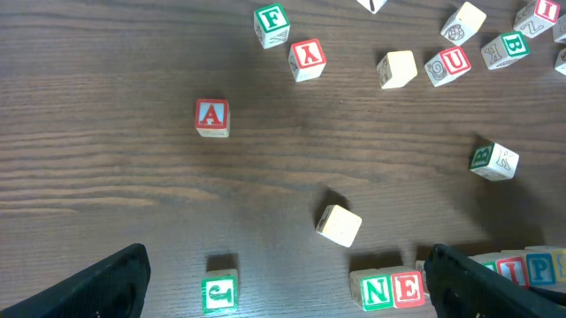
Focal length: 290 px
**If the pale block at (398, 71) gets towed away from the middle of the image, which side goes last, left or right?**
Left.

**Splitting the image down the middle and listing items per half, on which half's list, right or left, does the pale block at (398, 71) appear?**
Right.

